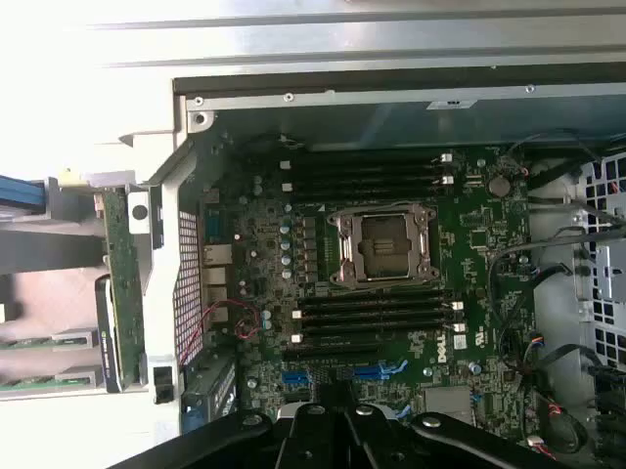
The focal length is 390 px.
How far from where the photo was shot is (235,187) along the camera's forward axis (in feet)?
1.18

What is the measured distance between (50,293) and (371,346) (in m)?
0.31

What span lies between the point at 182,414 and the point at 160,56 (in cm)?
33.8

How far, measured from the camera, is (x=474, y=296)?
1.192ft

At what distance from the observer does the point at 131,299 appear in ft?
1.08

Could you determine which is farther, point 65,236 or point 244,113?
point 65,236

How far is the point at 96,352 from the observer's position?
0.36 meters

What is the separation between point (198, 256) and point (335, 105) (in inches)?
6.89

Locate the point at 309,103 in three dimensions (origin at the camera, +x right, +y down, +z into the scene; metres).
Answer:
(-0.001, -0.076, 0.216)

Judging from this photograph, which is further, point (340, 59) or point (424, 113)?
point (340, 59)

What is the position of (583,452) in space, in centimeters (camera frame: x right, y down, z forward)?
(25.8, 20.4, 36.3)

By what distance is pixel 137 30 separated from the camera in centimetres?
38.3

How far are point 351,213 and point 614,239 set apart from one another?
0.755 ft

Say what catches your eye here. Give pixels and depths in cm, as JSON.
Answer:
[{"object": "board spell DELL", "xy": [451, 350], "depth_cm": 36.2}]

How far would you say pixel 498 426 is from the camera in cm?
36.2

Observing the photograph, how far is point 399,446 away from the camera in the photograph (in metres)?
0.09

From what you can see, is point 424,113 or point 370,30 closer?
point 424,113

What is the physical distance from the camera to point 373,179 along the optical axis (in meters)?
0.36
